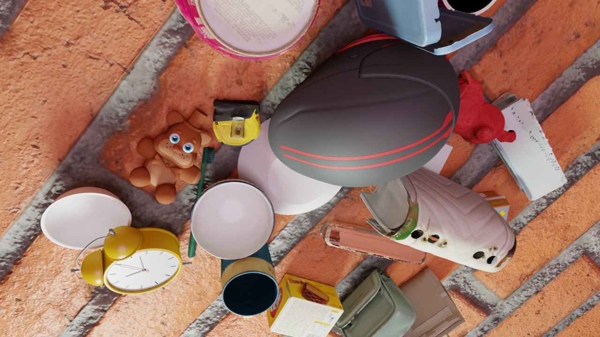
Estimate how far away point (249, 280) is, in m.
0.625
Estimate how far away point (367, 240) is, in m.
0.704
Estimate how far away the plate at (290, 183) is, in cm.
63.8
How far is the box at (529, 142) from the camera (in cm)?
70.0
